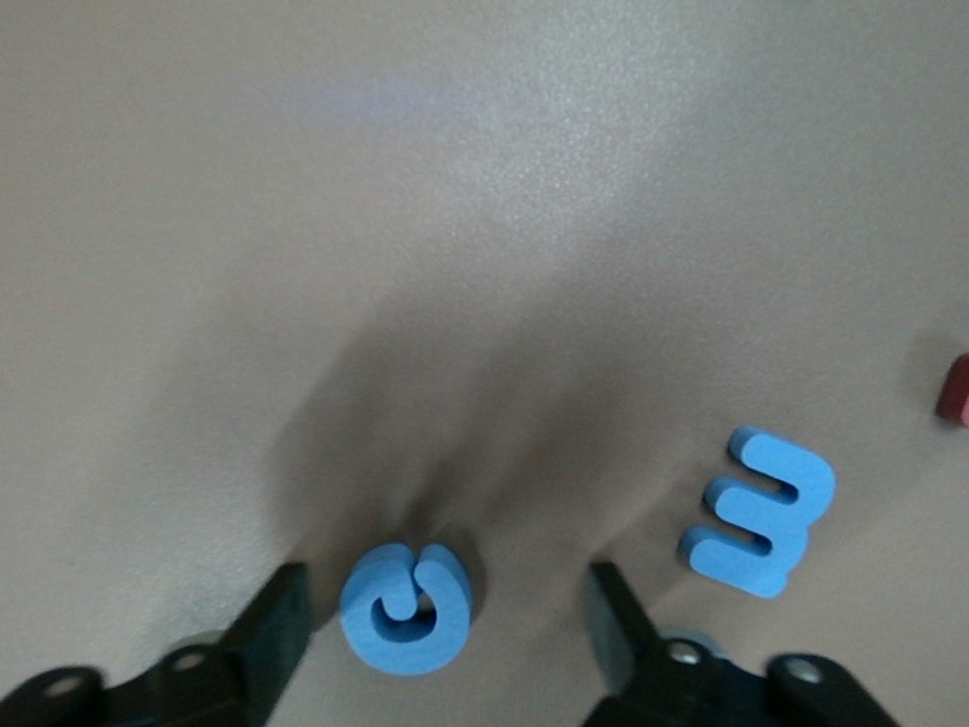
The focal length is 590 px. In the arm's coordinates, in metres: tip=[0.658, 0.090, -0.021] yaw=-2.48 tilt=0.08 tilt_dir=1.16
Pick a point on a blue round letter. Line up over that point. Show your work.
Blue round letter: at (406, 609)
Where the gripper would land: (449, 579)
Error right in the picture ≈ -0.007 m
Error up in the picture ≈ 0.008 m, ignoring height (the point only appears below the landing spot because of the viewpoint)
Picture right, in the arm's axes = (cos(yaw), sin(yaw)) = (cos(-2.48), sin(-2.48)) = (-0.789, -0.614)
Picture up, in the arm's axes = (-sin(yaw), cos(yaw)) = (0.614, -0.789)
Move = error right × picture right + error up × picture up = -0.007 × (-0.789, -0.614) + 0.008 × (0.614, -0.789) = (0.010, -0.002) m
Target = tip + move = (0.658, 0.090) + (0.010, -0.002) = (0.668, 0.088) m
Distance to move = √(0.010² + (-0.002)²) = 0.010 m
Lined up before the move (within 0.02 m)? 0.010 < 0.02, so yes
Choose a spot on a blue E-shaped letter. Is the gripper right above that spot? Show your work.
Blue E-shaped letter: at (760, 512)
Where the gripper would land: (449, 579)
Error right in the picture ≈ 0.075 m
Error up in the picture ≈ 0.029 m
Picture right, in the arm's axes = (cos(yaw), sin(yaw)) = (cos(-2.48), sin(-2.48)) = (-0.789, -0.614)
Picture up, in the arm's axes = (-sin(yaw), cos(yaw)) = (0.614, -0.789)
Move = error right × picture right + error up × picture up = 0.075 × (-0.789, -0.614) + 0.029 × (0.614, -0.789) = (-0.041, -0.069) m
Target = tip + move = (0.658, 0.090) + (-0.041, -0.069) = (0.617, 0.021) m
Distance to move = √((-0.041)² + (-0.069)²) = 0.080 m
Lined up (within 0.02 m)? 0.080 ≥ 0.02, so no
